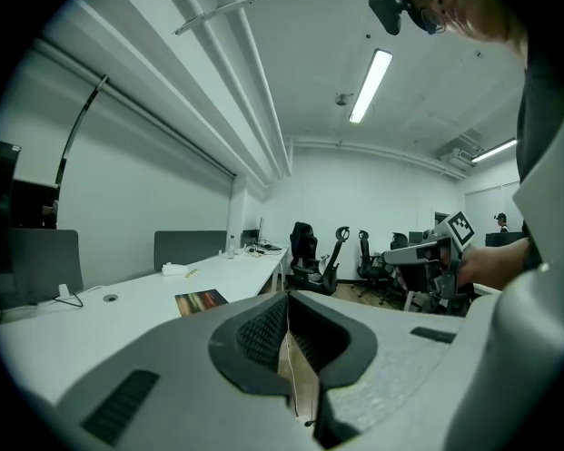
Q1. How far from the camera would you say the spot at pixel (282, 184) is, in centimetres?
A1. 288.2 centimetres

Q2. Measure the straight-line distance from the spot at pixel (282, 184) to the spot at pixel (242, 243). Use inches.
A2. 63.1 inches

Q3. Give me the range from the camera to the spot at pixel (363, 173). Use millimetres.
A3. 2640 millimetres

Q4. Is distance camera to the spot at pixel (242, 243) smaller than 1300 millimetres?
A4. no

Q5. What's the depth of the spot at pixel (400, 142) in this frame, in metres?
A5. 2.366 metres

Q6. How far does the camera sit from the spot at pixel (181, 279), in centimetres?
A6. 64.8 centimetres

